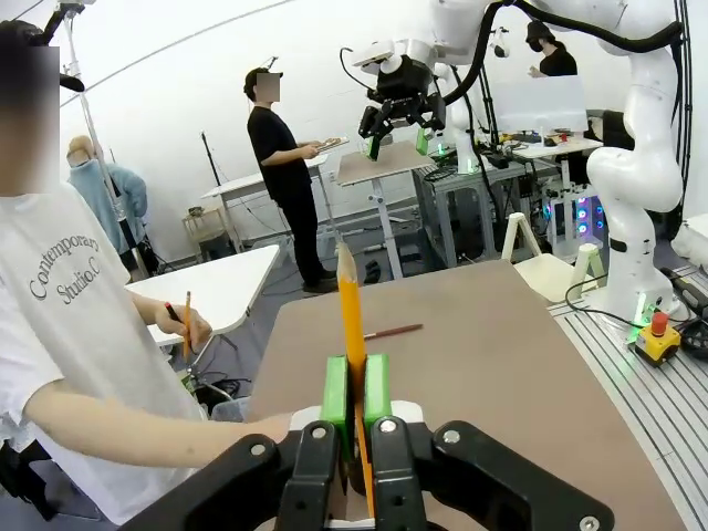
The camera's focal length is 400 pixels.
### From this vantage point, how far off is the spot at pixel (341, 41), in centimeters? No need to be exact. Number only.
374

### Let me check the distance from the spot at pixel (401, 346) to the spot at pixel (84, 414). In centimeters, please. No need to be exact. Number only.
57

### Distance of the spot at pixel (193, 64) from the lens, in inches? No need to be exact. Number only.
149

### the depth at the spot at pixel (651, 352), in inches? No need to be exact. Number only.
26

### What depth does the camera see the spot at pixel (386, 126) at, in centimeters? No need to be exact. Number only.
65

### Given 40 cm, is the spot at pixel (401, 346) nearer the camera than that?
Nope

